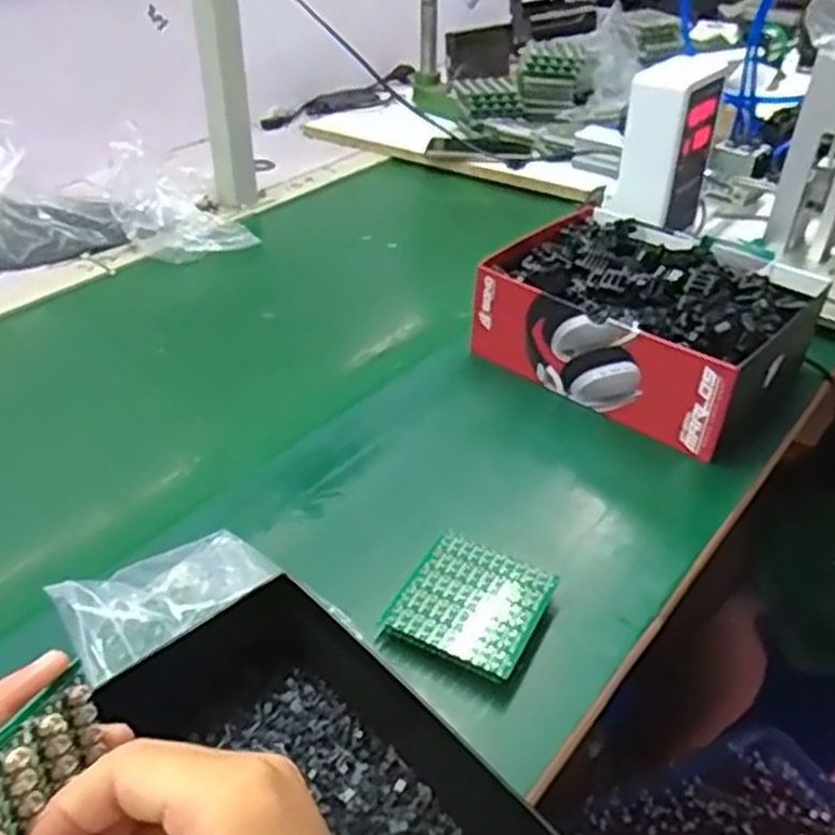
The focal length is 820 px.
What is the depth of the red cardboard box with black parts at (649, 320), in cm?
71.8
